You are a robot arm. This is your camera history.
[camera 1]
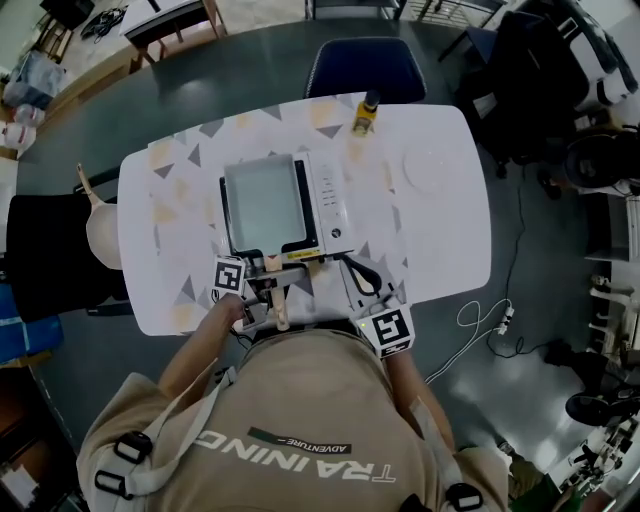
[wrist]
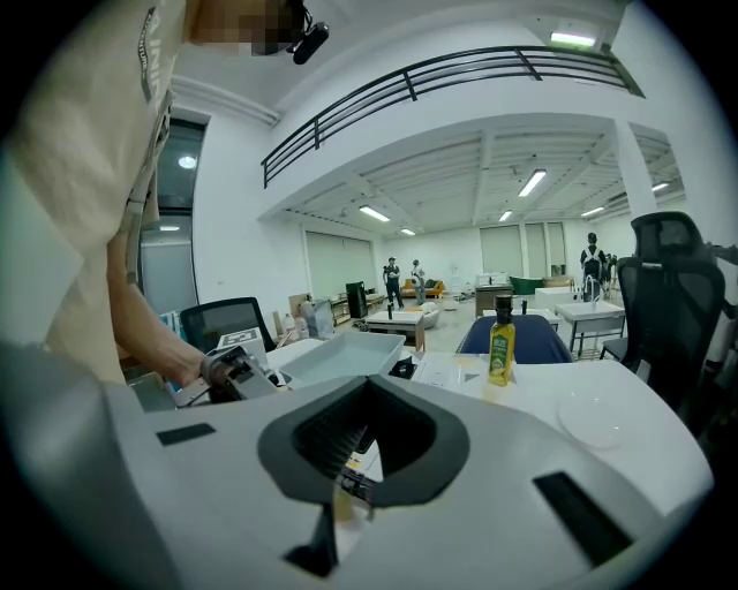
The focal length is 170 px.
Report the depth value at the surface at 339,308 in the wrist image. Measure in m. 4.69 m.
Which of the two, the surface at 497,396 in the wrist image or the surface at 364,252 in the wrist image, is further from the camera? It would be the surface at 364,252 in the wrist image.
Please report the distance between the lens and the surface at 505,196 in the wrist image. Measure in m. Approximately 2.96 m.
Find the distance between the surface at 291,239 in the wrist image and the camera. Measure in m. 3.53 m.
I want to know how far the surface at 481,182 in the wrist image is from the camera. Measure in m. Close to 2.41 m.
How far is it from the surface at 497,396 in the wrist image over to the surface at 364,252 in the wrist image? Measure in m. I get 6.09 m.
